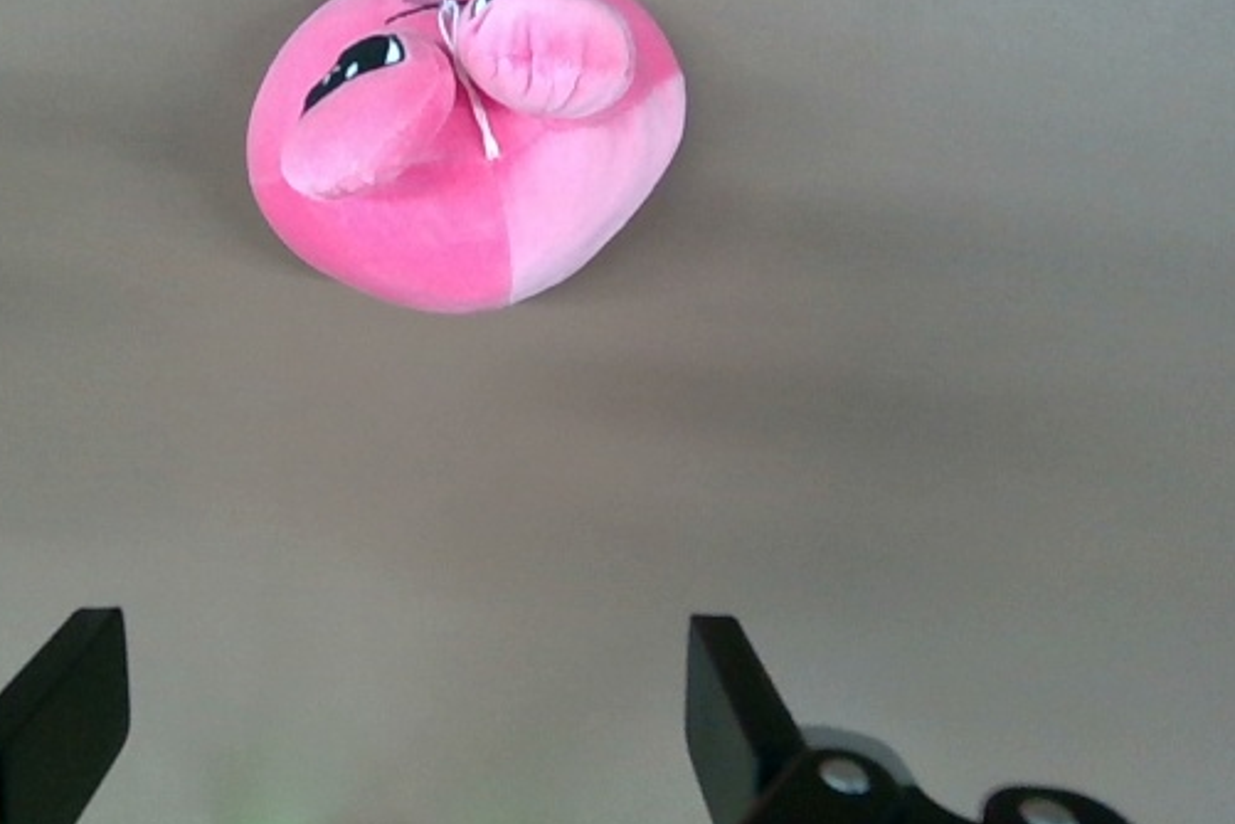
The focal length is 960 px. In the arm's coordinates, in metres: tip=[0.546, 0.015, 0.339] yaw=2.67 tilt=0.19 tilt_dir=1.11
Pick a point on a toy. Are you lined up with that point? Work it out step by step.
Toy: at (467, 119)
Spot straight below the gripper: (444, 285)
Error right in the picture ≈ 0.010 m
Error up in the picture ≈ 0.064 m
Picture right, in the arm's axes = (cos(yaw), sin(yaw)) = (cos(2.67), sin(2.67)) = (-0.891, 0.454)
Picture up, in the arm's axes = (-sin(yaw), cos(yaw)) = (-0.454, -0.891)
Move = error right · picture right + error up · picture up = 0.010 · (-0.891, 0.454) + 0.064 · (-0.454, -0.891) = (-0.038, -0.052) m
Goal = tip + move = (0.546, 0.015) + (-0.038, -0.052) = (0.508, -0.037) m
Length of the move = √((-0.038)² + (-0.052)²) = 0.064 m
Lined up (within 0.02 m)? 0.064 ≥ 0.02, so no
